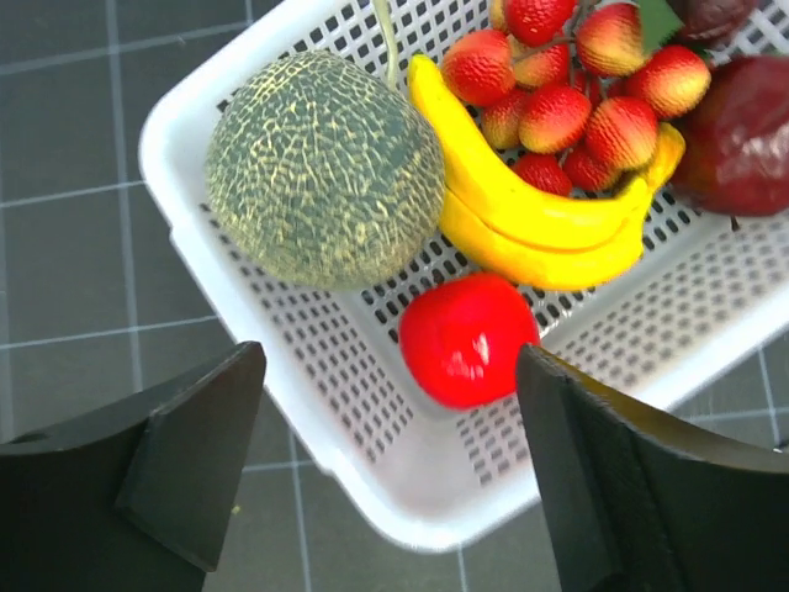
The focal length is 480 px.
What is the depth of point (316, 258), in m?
0.213
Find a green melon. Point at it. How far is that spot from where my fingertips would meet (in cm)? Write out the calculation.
Where the fingertips would meet: at (387, 354), depth ≈ 14.9 cm
Green melon: at (324, 165), depth ≈ 19.6 cm
Forward = object depth − fingertip depth = 19.6 − 14.9 = 4.7 cm
Right of the fingertips ≈ -2.6 cm
Down from the fingertips ≈ -7.1 cm
Distance = √(forward² + right² + down²) = √(4.7² + (-2.6)² + (-7.1)²) = 8.9 cm
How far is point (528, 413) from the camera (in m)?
0.135
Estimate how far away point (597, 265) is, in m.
0.258
